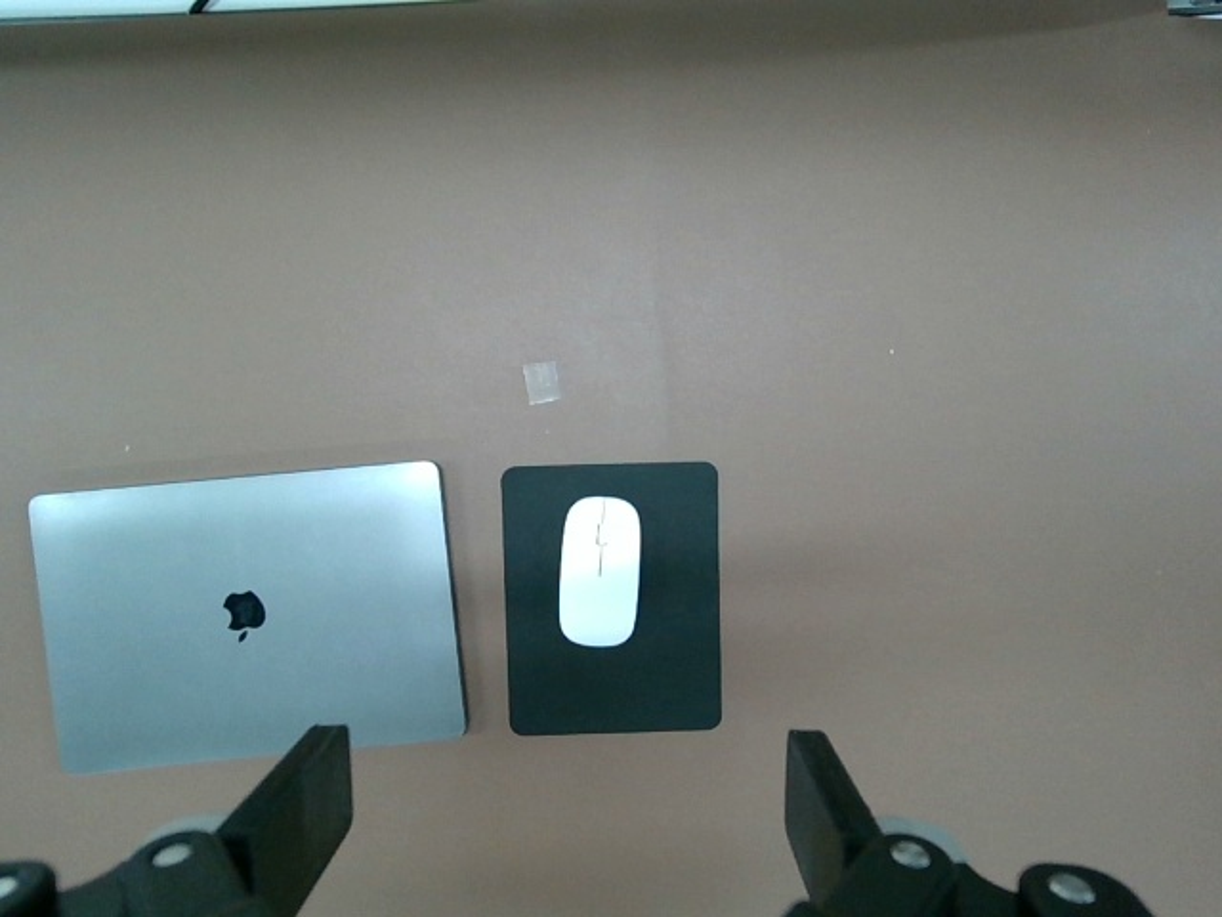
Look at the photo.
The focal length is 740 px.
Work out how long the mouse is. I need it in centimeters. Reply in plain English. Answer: My estimate is 11.0 cm.
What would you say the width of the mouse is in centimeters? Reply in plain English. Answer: Close to 5.7 cm.
